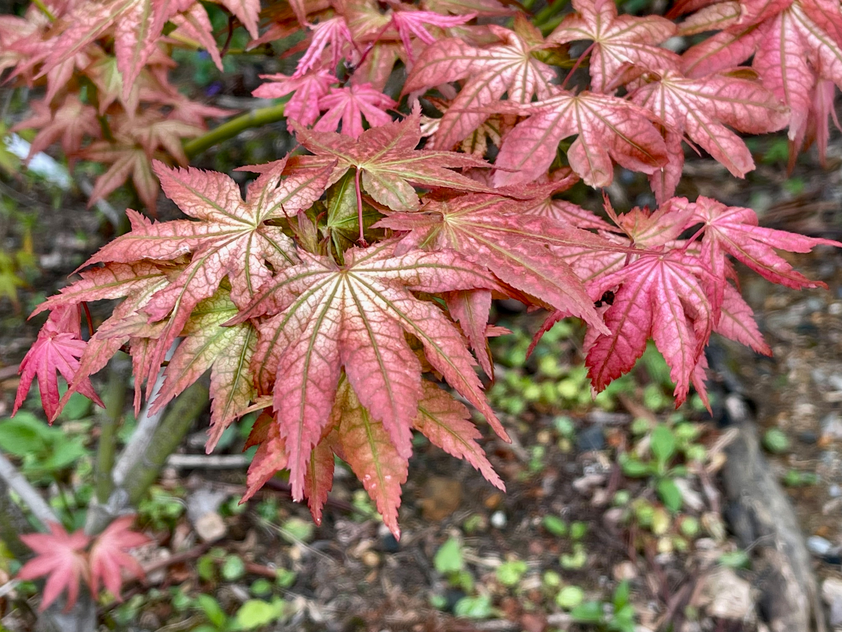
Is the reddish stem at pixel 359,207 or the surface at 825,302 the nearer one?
reddish stem at pixel 359,207
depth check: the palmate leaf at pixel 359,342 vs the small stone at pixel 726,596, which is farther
small stone
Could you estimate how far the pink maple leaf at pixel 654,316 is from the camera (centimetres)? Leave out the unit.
26.1
